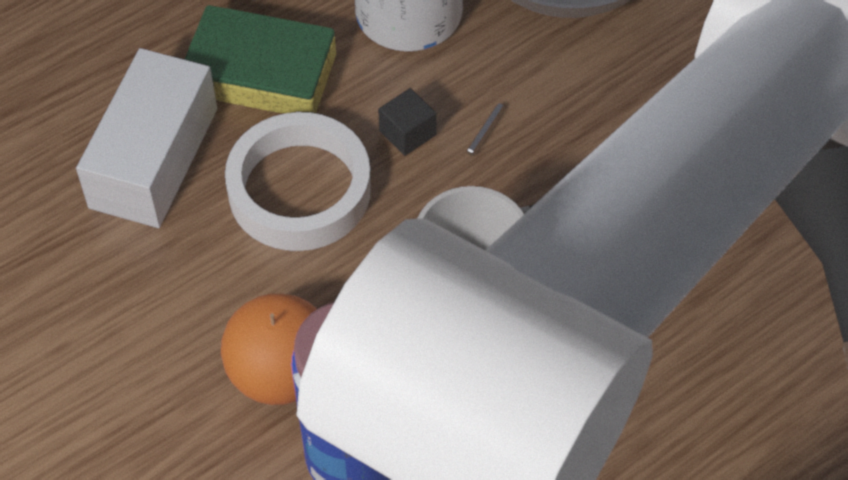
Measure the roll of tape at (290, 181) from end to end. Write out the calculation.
Actual size: about 9.5 cm
Edge pixels: (227, 188), (369, 174)
Apparent size = sqrt((369 - 227)^2 + (188 - 174)^2) = 143 px
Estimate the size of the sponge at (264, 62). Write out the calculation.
Actual size: about 9.9 cm
Edge pixels: (189, 48), (328, 74)
Apparent size = sqrt((328 - 189)^2 + (74 - 48)^2) = 141 px
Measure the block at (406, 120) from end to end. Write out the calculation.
Actual size: about 3.8 cm
Edge pixels: (388, 102), (426, 140)
Apparent size = sqrt((426 - 388)^2 + (140 - 102)^2) = 54 px
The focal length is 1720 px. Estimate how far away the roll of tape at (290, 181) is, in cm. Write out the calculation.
Depth = focal length * actual size / apparent size = 1720 * 9.5 / 143 = 114.3 cm
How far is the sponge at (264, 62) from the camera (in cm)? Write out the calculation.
Depth = focal length * actual size / apparent size = 1720 * 9.9 / 141 = 120.8 cm
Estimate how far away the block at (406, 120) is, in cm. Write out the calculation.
Depth = focal length * actual size / apparent size = 1720 * 3.8 / 54 = 121.0 cm
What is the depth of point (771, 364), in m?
1.108
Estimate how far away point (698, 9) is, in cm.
126.5
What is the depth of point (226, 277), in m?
1.144
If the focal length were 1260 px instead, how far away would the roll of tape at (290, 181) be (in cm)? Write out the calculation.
Depth = focal length * actual size / apparent size = 1260 * 9.5 / 143 = 83.7 cm
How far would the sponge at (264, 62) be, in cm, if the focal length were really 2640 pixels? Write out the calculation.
Depth = focal length * actual size / apparent size = 2640 * 9.9 / 141 = 185.4 cm
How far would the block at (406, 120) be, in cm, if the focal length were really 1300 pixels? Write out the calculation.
Depth = focal length * actual size / apparent size = 1300 * 3.8 / 54 = 91.5 cm
